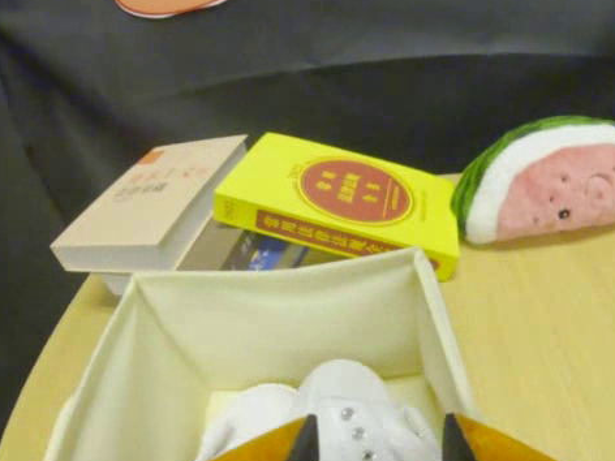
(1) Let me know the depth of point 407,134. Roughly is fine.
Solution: 70cm.
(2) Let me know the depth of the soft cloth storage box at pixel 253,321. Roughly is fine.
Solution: 26cm.
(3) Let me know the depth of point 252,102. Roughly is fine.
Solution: 70cm.
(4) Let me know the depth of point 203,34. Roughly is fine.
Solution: 64cm.
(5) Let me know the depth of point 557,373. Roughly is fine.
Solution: 29cm.
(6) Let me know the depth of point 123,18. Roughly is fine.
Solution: 62cm.
